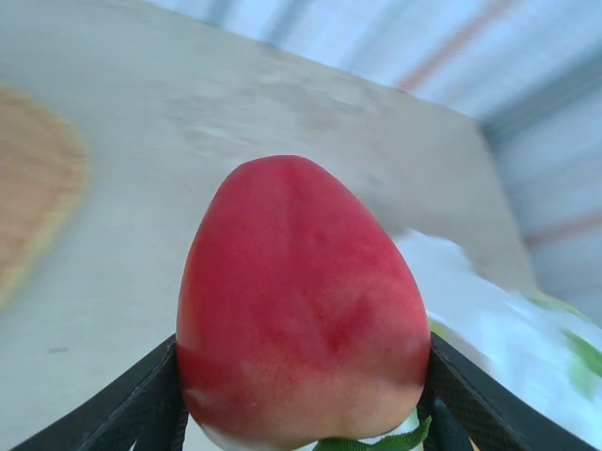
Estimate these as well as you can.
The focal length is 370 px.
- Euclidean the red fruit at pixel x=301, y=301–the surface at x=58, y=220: 26.1 cm
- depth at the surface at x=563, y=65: 66.4 cm
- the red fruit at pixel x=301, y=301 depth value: 7.5 cm
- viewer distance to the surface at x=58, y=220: 26.7 cm
